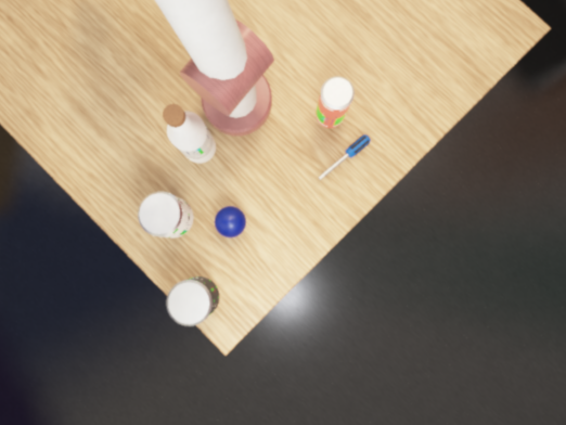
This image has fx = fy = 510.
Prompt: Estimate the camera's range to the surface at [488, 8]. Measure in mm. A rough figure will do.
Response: 960 mm

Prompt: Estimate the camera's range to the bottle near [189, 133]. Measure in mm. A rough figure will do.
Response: 770 mm

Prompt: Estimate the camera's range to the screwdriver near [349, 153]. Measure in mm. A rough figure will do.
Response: 922 mm

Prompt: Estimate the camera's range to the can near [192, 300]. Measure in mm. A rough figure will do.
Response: 812 mm

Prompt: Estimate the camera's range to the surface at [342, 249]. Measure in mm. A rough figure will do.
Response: 1822 mm

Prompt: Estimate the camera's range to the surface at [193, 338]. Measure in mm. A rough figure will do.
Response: 1799 mm

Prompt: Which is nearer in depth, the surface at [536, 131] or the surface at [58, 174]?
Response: the surface at [58, 174]

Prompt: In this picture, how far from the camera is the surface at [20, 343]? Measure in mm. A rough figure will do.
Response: 1797 mm

